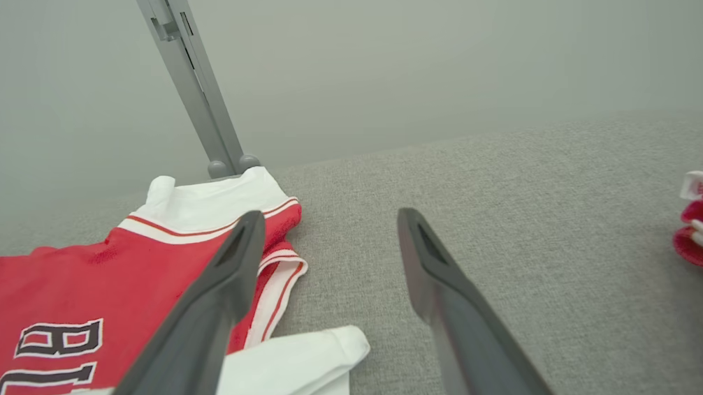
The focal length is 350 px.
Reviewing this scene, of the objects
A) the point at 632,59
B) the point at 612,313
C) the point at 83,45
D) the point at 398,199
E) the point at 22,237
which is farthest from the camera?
the point at 632,59

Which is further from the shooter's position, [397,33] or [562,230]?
[397,33]

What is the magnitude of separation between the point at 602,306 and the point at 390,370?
11.3cm

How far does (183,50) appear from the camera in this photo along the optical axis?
534 mm

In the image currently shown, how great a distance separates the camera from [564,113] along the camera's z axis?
63.9 cm

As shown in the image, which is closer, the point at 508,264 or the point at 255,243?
the point at 255,243

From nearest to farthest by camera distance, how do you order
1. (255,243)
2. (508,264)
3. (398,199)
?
(255,243) → (508,264) → (398,199)

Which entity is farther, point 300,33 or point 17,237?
point 300,33

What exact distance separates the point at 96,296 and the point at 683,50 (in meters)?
0.878

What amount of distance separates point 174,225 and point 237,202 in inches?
2.20

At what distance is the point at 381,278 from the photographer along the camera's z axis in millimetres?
212

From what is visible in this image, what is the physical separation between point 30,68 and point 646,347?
83.0 centimetres

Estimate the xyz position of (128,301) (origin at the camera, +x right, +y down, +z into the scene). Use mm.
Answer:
(-150, 71, 219)

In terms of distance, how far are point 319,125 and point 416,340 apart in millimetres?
504

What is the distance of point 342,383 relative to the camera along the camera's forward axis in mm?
165

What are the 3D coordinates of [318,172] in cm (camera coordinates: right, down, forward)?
(-3.3, -2.5, 33.8)

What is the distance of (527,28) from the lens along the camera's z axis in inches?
21.95

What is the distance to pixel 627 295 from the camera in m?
0.187

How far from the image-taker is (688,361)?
159 mm

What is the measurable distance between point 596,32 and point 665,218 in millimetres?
480

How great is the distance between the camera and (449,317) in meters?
0.074

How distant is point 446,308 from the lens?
76 mm

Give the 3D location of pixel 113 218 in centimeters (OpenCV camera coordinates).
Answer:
(-23.6, 2.2, 32.0)
